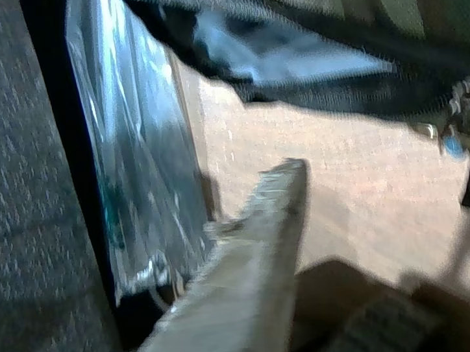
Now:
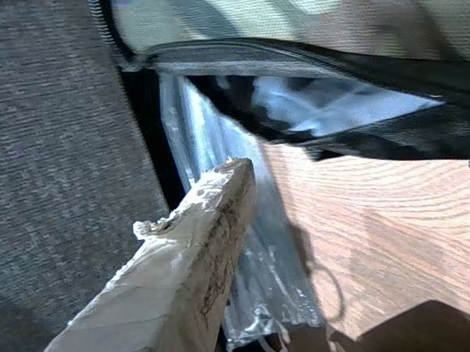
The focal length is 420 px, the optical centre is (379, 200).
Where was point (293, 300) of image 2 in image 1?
[194, 250]
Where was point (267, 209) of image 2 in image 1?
[177, 154]
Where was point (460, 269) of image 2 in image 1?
[364, 229]
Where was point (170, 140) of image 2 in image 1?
[74, 64]
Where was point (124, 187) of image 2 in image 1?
[10, 107]
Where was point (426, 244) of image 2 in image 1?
[335, 203]
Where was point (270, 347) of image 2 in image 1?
[160, 299]
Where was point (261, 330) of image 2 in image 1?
[155, 278]
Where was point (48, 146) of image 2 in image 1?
out of view
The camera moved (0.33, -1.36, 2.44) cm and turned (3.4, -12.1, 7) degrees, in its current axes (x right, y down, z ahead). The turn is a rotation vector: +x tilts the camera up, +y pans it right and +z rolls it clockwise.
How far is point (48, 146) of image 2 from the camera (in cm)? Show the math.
In image 1: out of view, so can't triangulate
Depth ~ 43.8 cm
